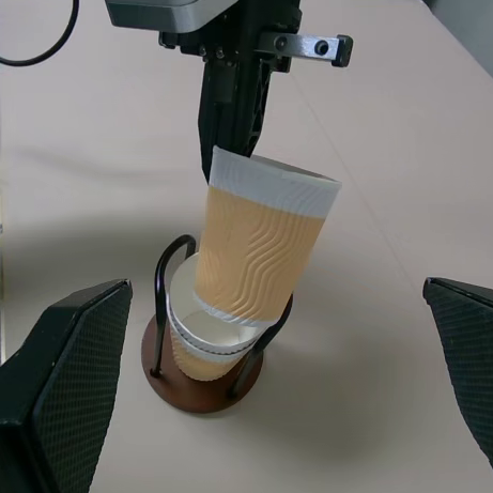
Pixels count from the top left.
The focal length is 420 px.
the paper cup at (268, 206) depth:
20.5 cm.
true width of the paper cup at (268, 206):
5.9 cm.
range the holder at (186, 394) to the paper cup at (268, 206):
19.6 cm.
